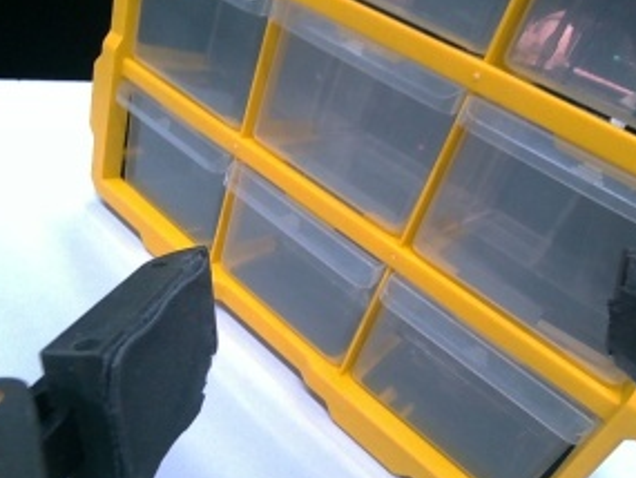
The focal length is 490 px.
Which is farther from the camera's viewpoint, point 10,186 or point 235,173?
point 10,186

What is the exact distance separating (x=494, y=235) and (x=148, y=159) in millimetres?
262

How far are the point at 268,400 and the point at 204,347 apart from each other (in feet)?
0.699

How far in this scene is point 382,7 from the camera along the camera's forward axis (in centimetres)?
22.4

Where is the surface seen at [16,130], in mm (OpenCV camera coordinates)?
(-265, -96, 459)

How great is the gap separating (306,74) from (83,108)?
36.7 centimetres

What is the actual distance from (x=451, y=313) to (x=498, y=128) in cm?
9.1

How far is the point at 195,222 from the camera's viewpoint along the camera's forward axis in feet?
1.146

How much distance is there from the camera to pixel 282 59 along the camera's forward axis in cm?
26.7

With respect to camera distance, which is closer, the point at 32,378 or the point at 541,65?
the point at 541,65

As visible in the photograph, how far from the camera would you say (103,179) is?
0.392 metres

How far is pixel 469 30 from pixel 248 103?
13.5cm

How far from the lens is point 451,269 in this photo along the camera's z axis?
0.229 meters

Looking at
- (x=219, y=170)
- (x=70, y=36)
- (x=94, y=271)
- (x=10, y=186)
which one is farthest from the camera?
(x=70, y=36)

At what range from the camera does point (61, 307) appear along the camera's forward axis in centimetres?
30.9

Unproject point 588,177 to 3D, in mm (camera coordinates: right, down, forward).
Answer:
(103, -24, 175)

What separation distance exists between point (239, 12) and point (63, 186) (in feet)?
0.737

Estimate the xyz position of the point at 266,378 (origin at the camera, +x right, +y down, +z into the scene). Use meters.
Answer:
(-0.031, 0.087, 0.307)

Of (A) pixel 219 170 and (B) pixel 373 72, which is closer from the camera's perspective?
(B) pixel 373 72

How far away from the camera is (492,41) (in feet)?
0.633

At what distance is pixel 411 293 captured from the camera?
0.239 meters

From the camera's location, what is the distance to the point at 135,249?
14.70 inches

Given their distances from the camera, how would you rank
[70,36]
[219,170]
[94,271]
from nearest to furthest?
1. [219,170]
2. [94,271]
3. [70,36]
